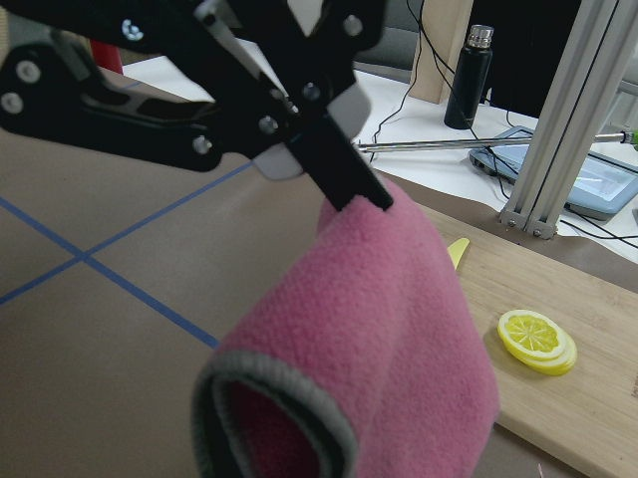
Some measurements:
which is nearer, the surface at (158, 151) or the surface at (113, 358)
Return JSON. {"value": "surface at (158, 151)"}
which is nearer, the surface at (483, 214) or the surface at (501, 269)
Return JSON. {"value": "surface at (501, 269)"}
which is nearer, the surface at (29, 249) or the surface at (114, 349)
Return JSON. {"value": "surface at (114, 349)"}
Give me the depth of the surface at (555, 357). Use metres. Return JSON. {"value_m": 0.405}
